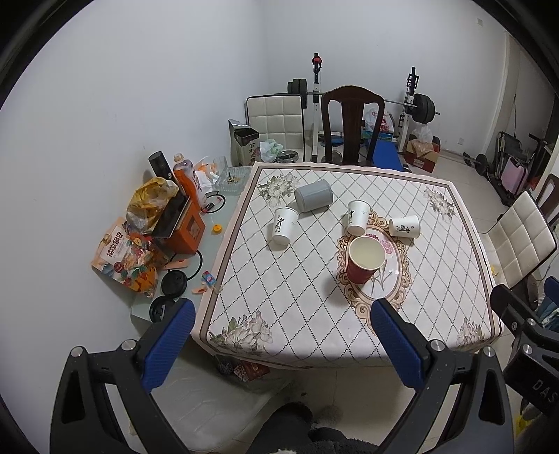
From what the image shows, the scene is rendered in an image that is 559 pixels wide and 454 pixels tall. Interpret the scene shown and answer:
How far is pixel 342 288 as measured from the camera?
0.525m

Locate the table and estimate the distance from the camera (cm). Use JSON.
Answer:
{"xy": [297, 314], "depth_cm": 49.5}

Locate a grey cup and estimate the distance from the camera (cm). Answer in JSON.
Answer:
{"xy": [312, 195], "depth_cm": 64.0}

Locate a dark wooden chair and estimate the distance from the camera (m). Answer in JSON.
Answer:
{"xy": [353, 126], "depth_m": 1.230}

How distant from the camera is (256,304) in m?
0.520

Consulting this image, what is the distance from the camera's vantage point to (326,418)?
77.7cm

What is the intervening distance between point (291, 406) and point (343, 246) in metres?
0.787

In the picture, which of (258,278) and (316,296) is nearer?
(316,296)

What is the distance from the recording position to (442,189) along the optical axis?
2.377 ft

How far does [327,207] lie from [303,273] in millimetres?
257

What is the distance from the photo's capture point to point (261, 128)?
1.459 m

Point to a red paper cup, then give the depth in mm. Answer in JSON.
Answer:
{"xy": [363, 260], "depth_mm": 451}

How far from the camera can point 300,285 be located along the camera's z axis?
54.3 cm

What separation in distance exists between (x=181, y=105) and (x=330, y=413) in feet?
5.229

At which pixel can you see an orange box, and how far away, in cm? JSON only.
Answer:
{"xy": [184, 227], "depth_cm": 57.5}

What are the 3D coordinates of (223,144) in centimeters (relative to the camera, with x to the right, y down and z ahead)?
(-33.7, -54.4, 115.1)

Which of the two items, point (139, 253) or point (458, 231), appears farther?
point (458, 231)

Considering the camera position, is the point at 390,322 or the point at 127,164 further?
the point at 127,164

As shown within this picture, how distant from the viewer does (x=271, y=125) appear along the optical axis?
1434mm

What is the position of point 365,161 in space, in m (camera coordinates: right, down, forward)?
(0.636, -0.564, 1.446)

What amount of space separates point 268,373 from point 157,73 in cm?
115.3

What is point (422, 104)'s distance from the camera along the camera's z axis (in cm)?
147.7
